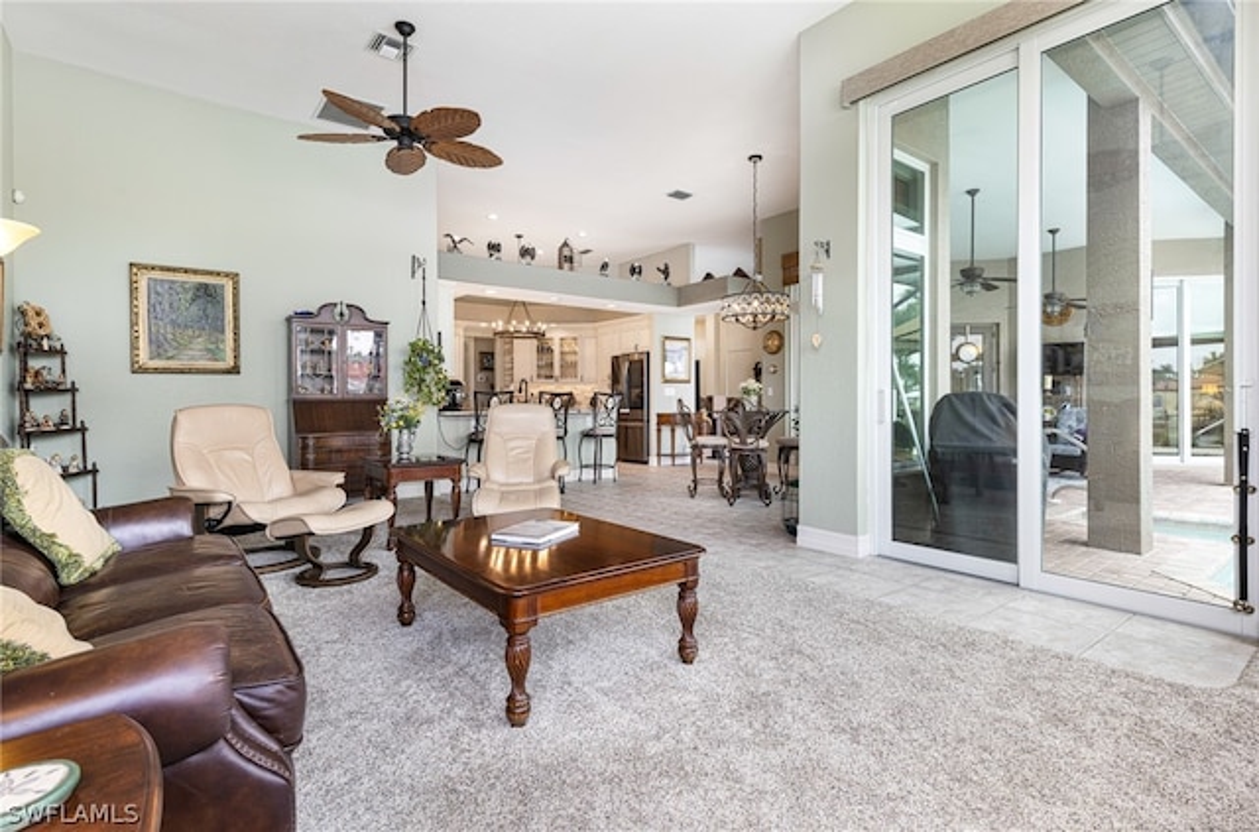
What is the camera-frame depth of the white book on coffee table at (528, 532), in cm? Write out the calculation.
Edges: (489, 536), (579, 533)
Actual span across the view ≈ 38.9 cm
Span in the image = √((579 - 489)² + (536 - 533)²) = 90 px
Focal length ≈ 600 px
Distance from the camera = focal length · actual span / span in the image = 600 · 38.9 / 90 = 259.3 cm
